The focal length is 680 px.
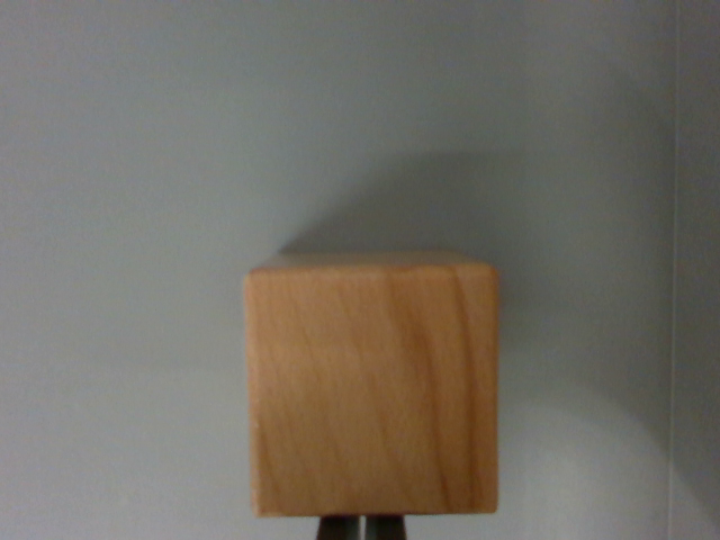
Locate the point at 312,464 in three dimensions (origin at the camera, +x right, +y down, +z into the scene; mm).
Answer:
(-9, 32, 119)

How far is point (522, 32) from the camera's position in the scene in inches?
5.99

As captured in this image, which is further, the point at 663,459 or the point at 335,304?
the point at 663,459

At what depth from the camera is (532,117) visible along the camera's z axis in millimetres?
154

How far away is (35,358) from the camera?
16.0cm

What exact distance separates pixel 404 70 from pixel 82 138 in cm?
7.3

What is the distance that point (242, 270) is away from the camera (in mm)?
158

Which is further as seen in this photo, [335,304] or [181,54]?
[181,54]

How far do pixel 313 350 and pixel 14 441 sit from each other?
9.0cm

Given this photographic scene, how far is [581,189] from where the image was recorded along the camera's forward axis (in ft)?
0.513

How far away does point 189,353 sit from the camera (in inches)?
6.31

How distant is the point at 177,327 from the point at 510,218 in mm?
81

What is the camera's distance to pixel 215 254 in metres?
0.157

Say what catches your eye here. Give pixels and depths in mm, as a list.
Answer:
- light wooden cube (372, 389): 118 mm

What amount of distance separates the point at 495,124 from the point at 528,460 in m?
0.079

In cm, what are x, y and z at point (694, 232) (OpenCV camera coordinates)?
(7.5, -1.0, 15.8)

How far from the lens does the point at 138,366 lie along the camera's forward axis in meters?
0.160
